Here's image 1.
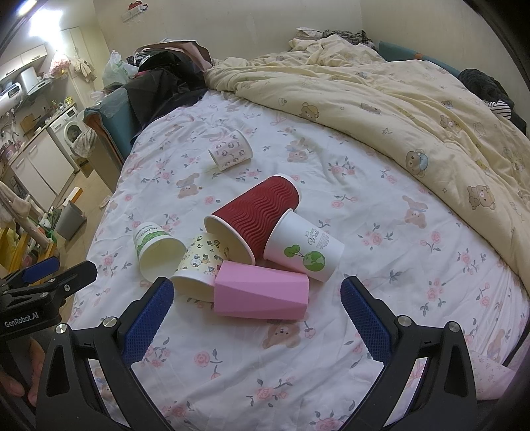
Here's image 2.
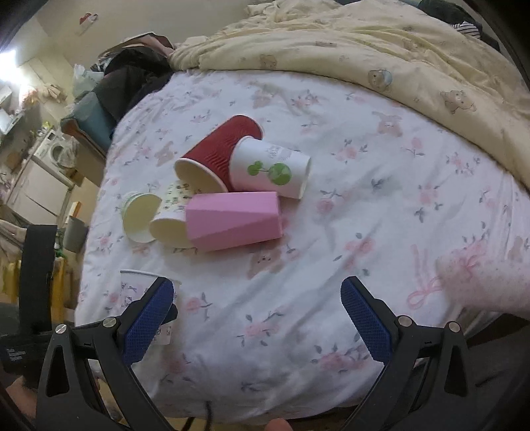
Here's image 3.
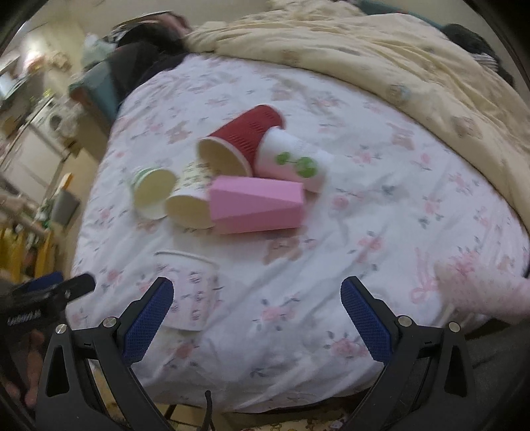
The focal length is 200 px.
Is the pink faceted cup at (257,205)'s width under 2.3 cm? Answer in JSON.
{"result": false}
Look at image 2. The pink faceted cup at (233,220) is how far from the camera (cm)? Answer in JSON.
{"result_cm": 19.9}
